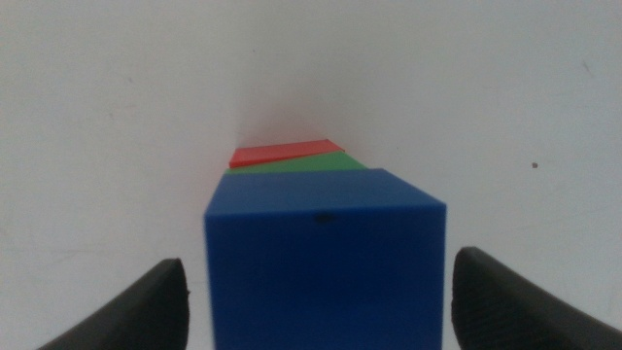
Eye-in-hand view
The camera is 22.7 cm above the table.
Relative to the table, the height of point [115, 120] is 0.0 cm.
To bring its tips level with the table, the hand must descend 11.6 cm.
